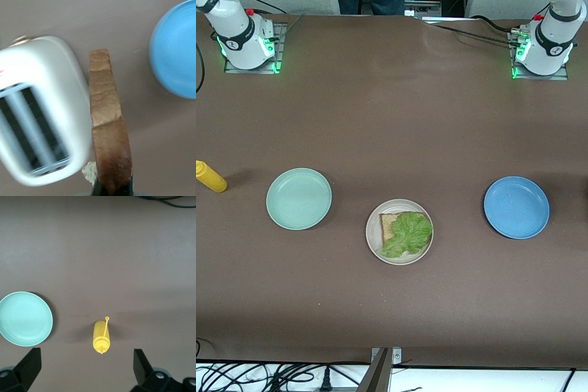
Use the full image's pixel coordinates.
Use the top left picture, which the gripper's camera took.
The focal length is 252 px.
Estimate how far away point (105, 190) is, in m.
0.14
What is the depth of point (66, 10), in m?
0.49
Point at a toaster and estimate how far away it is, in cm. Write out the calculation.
Pixel: (27, 110)
Edges: (7, 47), (63, 179)
Size in pixels = sqrt((63 - 7)^2 + (179 - 47)^2) = 143 px
True size: about 21.9 cm
Distance from the camera = focal length * true size / size in pixels = 252 * 21.9 / 143 = 38.6 cm
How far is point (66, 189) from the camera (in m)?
0.59
